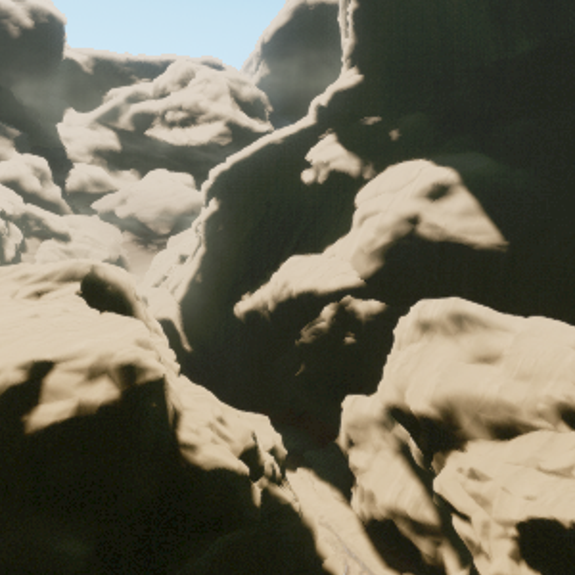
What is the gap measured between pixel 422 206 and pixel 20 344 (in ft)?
88.0

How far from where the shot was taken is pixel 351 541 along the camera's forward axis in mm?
30435

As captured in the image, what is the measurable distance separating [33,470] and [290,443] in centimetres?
2745

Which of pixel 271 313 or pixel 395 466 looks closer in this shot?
pixel 395 466

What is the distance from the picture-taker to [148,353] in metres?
13.7

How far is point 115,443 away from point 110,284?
9050 millimetres

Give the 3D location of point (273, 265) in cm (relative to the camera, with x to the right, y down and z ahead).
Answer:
(-128, -179, 4445)

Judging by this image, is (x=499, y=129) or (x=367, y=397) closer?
(x=367, y=397)

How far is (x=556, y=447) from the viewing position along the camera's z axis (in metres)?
22.3

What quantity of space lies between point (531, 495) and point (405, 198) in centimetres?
1985

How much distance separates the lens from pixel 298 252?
44.0 metres

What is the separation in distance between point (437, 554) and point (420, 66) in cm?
3239

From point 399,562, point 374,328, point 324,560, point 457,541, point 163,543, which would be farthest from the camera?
point 374,328

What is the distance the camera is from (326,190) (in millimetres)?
42561

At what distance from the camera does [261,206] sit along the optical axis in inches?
1797

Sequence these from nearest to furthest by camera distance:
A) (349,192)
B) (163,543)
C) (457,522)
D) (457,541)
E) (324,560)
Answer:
(163,543), (457,522), (324,560), (457,541), (349,192)

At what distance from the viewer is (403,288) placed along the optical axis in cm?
3640

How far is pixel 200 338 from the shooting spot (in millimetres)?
47833

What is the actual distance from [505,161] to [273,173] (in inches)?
626

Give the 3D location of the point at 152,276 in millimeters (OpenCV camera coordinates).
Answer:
(-13462, -1201, 59166)

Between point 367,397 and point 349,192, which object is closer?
point 367,397

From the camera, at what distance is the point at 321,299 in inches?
1460

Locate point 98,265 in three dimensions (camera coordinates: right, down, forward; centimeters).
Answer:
(-654, -79, 2040)
